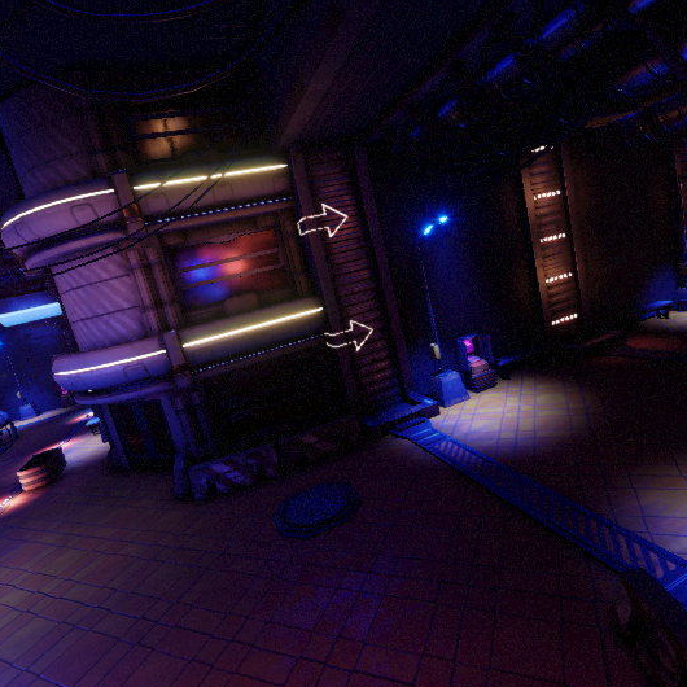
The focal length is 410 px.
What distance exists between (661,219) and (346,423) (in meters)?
17.7

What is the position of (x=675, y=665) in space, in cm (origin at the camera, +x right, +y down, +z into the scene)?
(354, 343, 443)

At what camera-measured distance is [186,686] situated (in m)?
6.17

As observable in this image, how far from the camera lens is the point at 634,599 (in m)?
5.03

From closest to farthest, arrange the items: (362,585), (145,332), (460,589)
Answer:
(460,589)
(362,585)
(145,332)

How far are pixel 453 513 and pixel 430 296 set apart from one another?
28.2ft

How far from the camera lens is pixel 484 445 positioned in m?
11.0

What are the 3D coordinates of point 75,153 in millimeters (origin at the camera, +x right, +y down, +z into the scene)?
(-7863, -5589, 12187)

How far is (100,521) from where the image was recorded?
39.3ft

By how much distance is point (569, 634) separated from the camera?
5.54 m

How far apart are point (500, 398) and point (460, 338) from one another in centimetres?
247

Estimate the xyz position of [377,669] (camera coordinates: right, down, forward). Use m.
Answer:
(0.47, 4.46, 5.71)

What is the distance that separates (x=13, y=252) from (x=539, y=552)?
1710cm

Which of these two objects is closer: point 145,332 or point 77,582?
point 77,582

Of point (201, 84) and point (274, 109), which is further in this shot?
point (274, 109)

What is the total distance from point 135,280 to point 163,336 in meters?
2.10

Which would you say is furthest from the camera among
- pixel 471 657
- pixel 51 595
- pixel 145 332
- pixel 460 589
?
pixel 145 332

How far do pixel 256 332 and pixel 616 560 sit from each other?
34.4 feet

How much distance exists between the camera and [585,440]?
1008 cm

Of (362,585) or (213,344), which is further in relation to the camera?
(213,344)

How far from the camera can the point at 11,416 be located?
31.5m

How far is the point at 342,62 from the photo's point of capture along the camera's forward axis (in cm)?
815

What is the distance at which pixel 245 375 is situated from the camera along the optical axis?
14412mm
